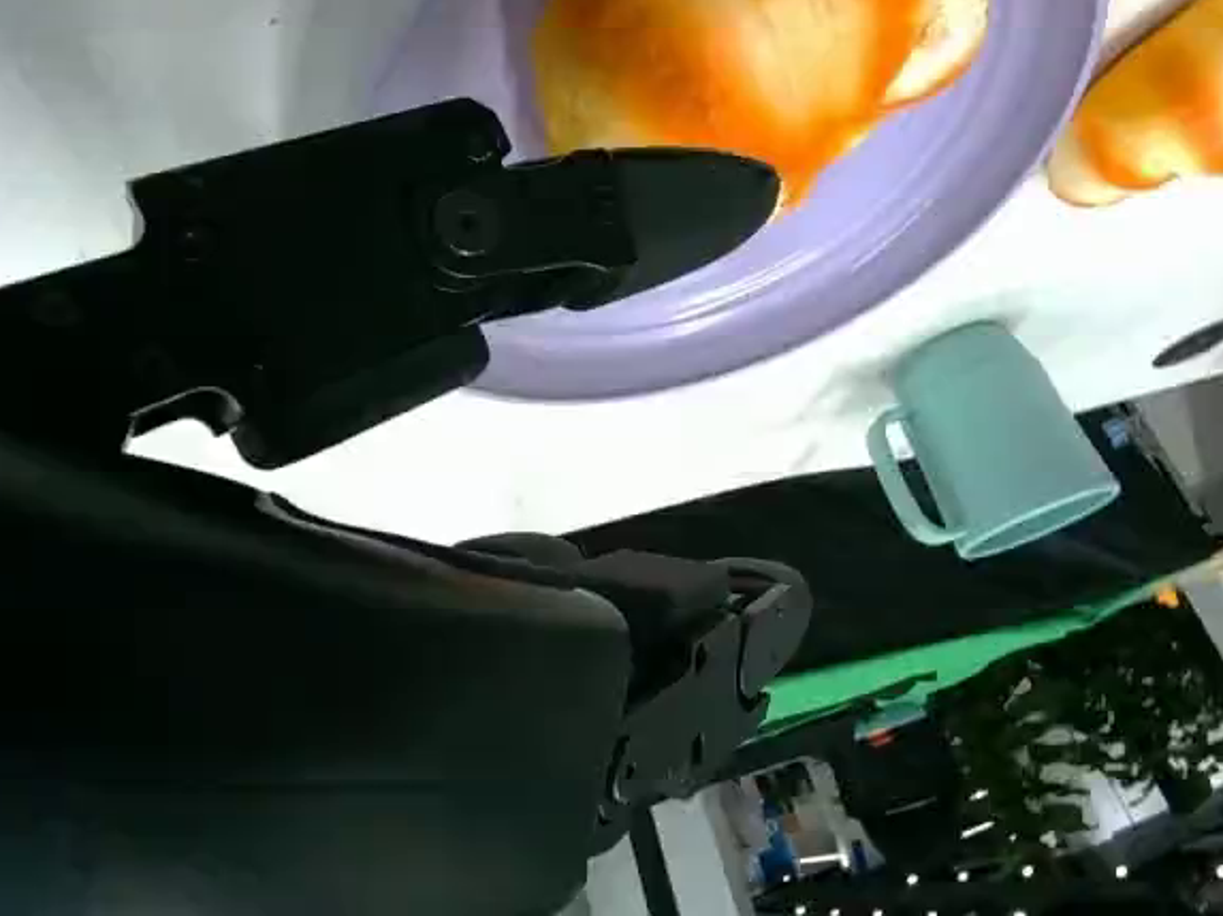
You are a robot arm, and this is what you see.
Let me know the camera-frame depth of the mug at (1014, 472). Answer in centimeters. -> 37.8 cm.
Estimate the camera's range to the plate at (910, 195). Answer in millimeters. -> 261 mm.
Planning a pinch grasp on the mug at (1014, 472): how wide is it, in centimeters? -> 9.5 cm.
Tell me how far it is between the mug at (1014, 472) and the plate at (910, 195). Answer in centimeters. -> 17.3 cm.
